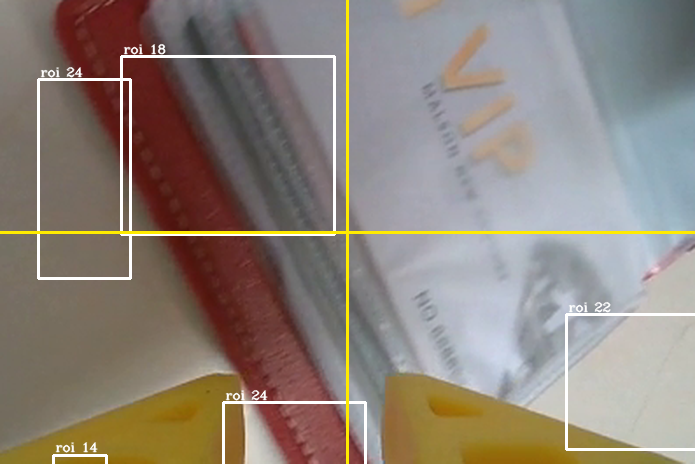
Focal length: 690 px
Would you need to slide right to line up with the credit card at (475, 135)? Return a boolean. True
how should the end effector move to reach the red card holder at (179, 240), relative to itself Left 0.9 inches, then up 0.4 inches, then forward 1.1 inches
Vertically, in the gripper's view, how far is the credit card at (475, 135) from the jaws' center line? Up 0.8 inches
